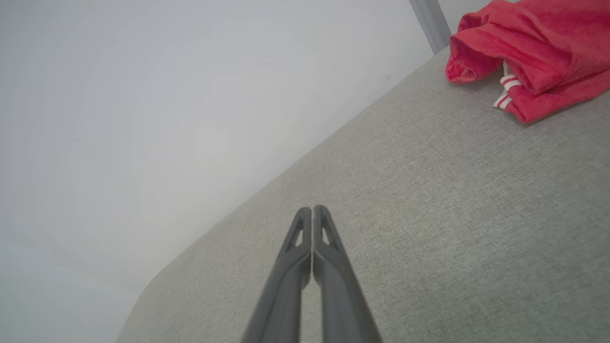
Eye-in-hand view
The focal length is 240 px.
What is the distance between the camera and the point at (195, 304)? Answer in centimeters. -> I'd say 35.4 centimeters.
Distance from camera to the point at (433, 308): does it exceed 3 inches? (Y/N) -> Y
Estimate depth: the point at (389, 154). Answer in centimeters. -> 27.1 centimeters.
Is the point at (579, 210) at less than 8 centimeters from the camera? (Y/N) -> N
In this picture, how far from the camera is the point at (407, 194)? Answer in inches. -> I'd say 8.6 inches.
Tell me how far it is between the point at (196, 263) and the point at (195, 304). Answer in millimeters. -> Straight line: 112 millimeters.
